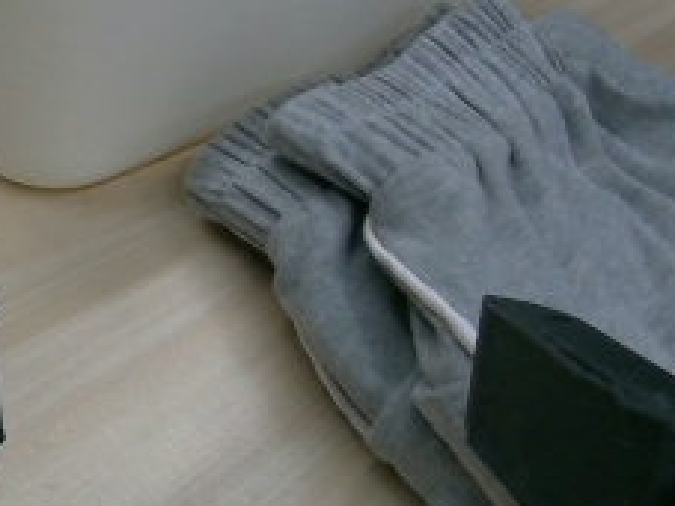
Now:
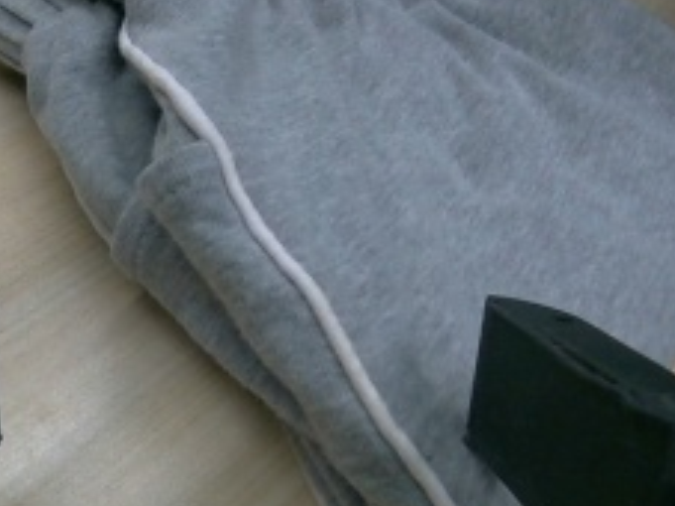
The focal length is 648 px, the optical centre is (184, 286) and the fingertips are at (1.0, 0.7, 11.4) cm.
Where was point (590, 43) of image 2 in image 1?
out of view
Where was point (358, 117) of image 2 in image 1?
[559, 293]
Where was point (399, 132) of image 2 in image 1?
[600, 308]
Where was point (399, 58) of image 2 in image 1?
[587, 225]
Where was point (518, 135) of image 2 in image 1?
out of view
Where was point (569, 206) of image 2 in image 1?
out of view
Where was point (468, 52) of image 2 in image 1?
[649, 215]
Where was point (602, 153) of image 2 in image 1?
out of view
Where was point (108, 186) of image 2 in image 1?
[366, 377]
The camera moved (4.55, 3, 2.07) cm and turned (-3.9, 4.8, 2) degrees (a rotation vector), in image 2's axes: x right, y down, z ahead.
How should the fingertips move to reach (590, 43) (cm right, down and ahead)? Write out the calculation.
Match in image 1: out of view, so can't triangulate
Depth by eye ≈ 20.6 cm
Right of the camera = (x - centre x) × depth / focal length = (590 - 184) × 20.6 / 648 = 12.9 cm
Down from the camera = (y - centre y) × depth / focal length = (43 - 286) × 20.6 / 648 = -7.7 cm
Offset = (right, down, depth) - fingertips = (12.9, -7.7, 20.6) - (1.0, 0.7, 11.4) = (11.9, -8.4, 9.2) cm
Is that point where the fingertips would close? no
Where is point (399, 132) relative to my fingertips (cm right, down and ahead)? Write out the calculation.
Match in image 1: (600, 308)
Lens distortion: small
Corrected for the turn = (600, 308) rotated by (3.9, -4.8, -2) degrees = (527, 251)
Disparity in x = 527 - 399 = 128 px
Pixels from centre = 527 - 184 = 343 px
Depth = (focal length × move right - pixels from centre × move ahead) / disparity = (648 × 4.55 - 343 × 2.07) / 128 = (2948.4 - 710.01) / 128 = 2238.39 / 128 = 17.5 cm
Right of the camera = (x - centre x) × depth / focal length = (399 - 184) × 17.5 / 648 = 5.8 cm
Down from the camera = (y - centre y) × depth / focal length = (132 - 286) × 17.5 / 648 = -4.2 cm
Offset = (right, down, depth) - fingertips = (5.8, -4.2, 17.5) - (1.0, 0.7, 11.4) = (4.8, -4.9, 6.1) cm
Is that point where the fingertips would close? no
